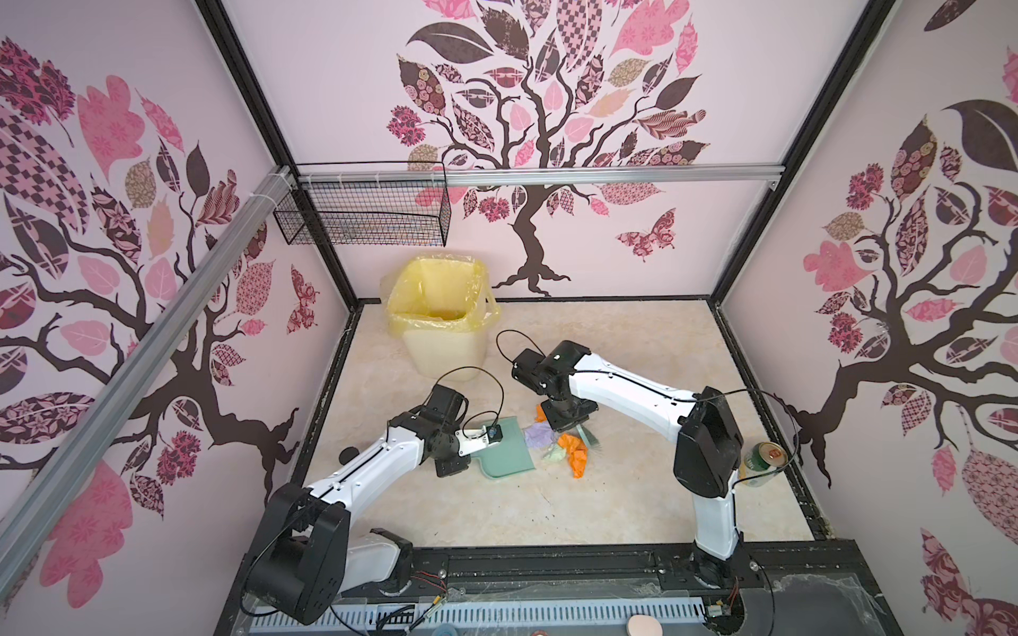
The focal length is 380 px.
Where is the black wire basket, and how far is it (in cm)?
(354, 203), 95.7 cm
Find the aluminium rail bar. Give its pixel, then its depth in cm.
(271, 200), 81.2 cm
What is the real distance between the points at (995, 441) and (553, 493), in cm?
71.1
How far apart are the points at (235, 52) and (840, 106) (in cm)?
120.7
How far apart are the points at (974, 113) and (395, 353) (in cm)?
121.8
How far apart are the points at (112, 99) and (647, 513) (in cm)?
114.0
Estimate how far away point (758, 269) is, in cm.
112.5
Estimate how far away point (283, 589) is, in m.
0.41
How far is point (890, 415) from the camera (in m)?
0.69
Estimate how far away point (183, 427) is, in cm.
64.8
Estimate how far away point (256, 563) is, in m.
0.42
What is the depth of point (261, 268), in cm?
84.0
